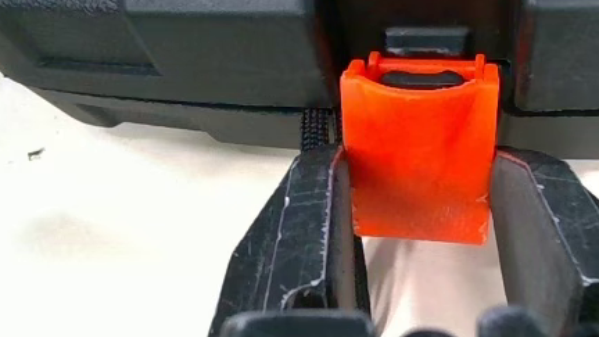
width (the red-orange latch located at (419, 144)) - 1 inch
